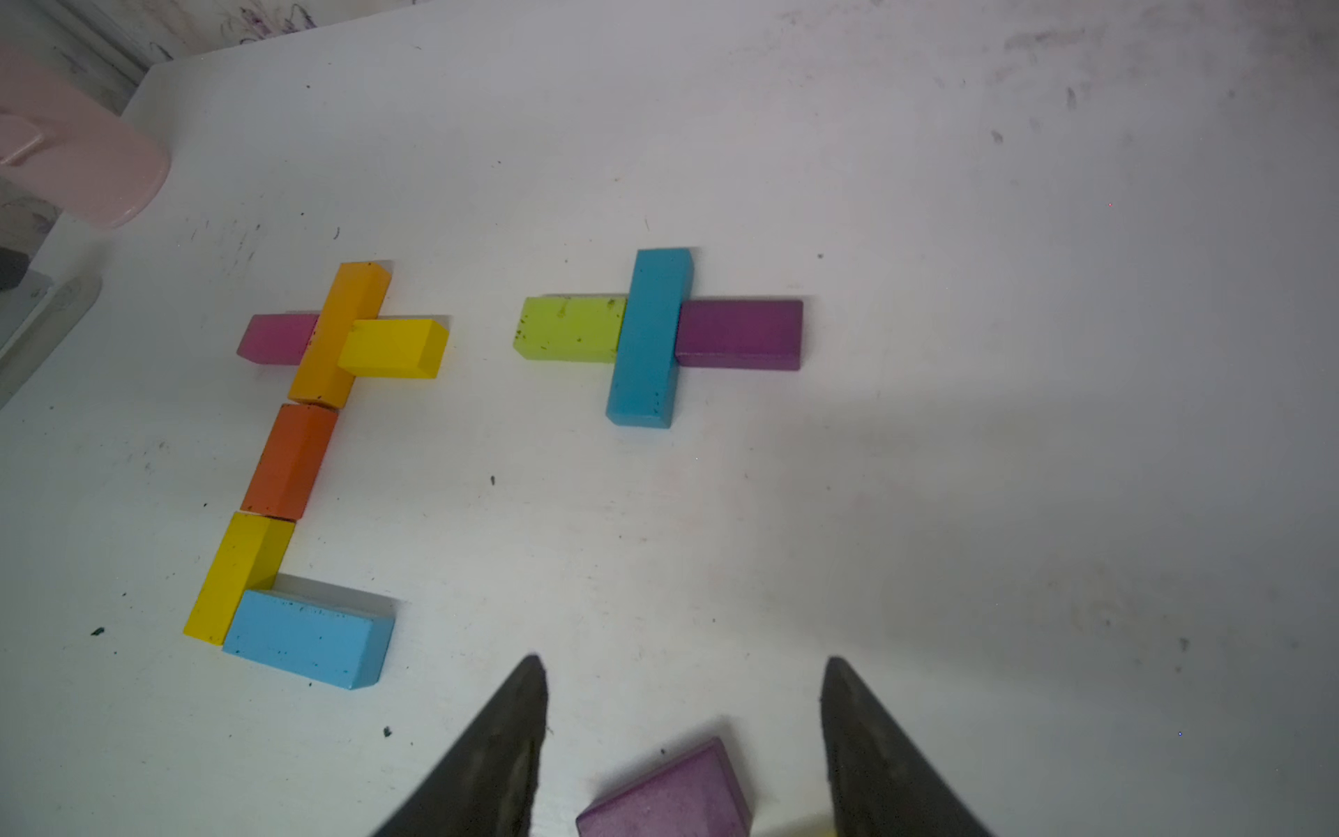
- Distance from camera: which is greater, the lime block at (569, 326) or the loose purple block at (667, 793)?
A) the lime block
B) the loose purple block
- A
- Based on this photo, what's the distance between the teal block at (648, 337) and the magenta at (275, 337)?
A) 10 cm
B) 16 cm
C) 26 cm
D) 6 cm
- C
- At what distance from the camera does the light blue block at (309, 637) appear?
A) 23 cm
B) 5 cm
C) 11 cm
- A
- From the camera's point of view, which is nearer: the amber block at (340, 335) or the teal block at (648, 337)?
A) the teal block
B) the amber block
- A
- I'm about to grab the lime block at (569, 326). How wide is it?
A) 7 cm
B) 3 cm
C) 5 cm
- B
